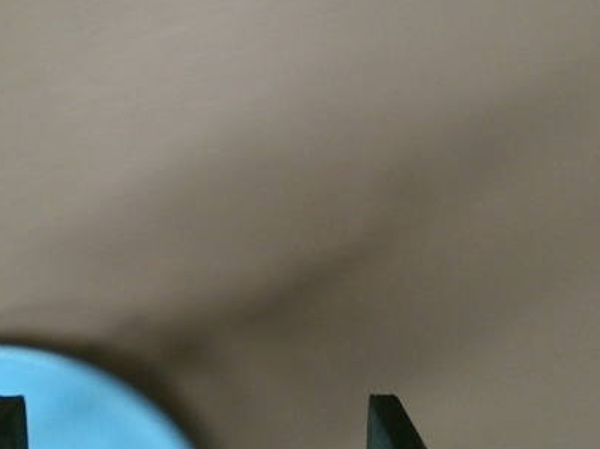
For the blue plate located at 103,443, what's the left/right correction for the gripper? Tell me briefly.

Probably 50 mm to the left.

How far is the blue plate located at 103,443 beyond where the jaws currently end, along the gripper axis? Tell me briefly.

About 92 mm, forward only.

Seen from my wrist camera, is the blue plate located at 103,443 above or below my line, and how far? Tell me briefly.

Target offset 62 mm down.

